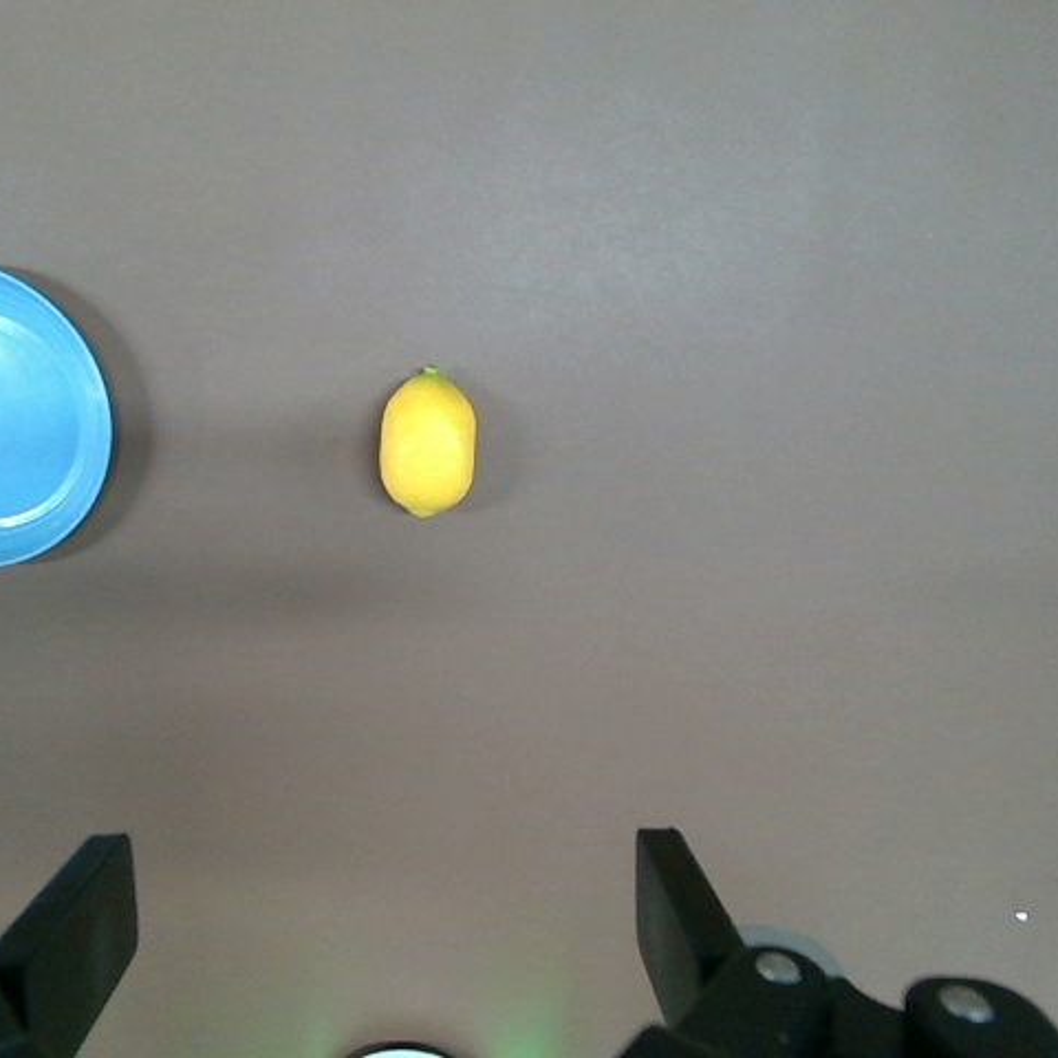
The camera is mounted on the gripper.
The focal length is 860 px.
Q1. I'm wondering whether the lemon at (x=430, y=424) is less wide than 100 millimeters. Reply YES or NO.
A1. YES.

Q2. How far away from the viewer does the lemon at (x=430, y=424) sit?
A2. Around 50.9 centimeters.

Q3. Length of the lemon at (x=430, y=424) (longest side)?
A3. Around 9.3 centimeters.

